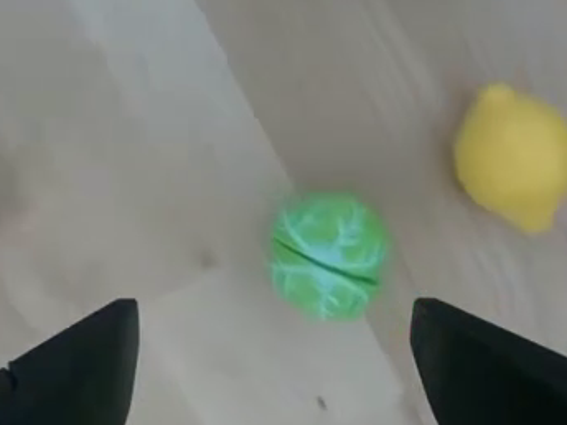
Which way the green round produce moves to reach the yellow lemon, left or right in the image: right.
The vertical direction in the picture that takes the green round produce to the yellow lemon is up.
